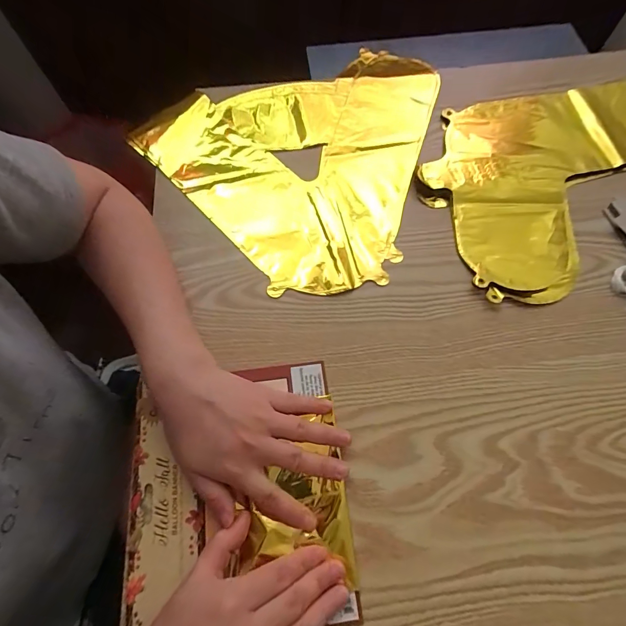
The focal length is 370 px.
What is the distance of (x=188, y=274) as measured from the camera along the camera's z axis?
1.200 feet

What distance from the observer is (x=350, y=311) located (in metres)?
0.353

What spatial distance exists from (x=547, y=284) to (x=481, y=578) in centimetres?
26.3

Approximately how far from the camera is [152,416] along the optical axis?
311 millimetres

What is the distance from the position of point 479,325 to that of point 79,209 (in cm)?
36.0

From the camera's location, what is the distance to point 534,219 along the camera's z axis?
15.43 inches

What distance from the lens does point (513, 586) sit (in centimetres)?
26.7

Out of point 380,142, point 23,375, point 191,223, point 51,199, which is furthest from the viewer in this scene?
point 380,142

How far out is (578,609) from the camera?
262mm

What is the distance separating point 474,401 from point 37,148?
40.4 centimetres

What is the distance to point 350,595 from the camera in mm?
262

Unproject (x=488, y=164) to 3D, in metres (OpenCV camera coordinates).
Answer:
(0.198, -0.168, 0.414)

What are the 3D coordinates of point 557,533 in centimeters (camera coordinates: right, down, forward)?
(18.6, 16.8, 27.9)

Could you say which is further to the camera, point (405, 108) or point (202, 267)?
point (405, 108)

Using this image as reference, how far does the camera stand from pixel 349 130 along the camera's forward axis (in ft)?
1.445

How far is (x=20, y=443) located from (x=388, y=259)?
33.1 centimetres

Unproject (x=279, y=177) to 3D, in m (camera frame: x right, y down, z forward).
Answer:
(-0.038, -0.154, 0.419)

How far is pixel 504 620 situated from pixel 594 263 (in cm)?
33.0

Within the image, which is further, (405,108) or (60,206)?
(405,108)

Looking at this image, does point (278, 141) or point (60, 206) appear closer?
point (60, 206)

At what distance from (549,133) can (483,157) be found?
9.2 centimetres

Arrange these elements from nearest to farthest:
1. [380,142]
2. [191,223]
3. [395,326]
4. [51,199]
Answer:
[51,199], [395,326], [191,223], [380,142]

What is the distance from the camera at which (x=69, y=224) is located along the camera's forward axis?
0.284m
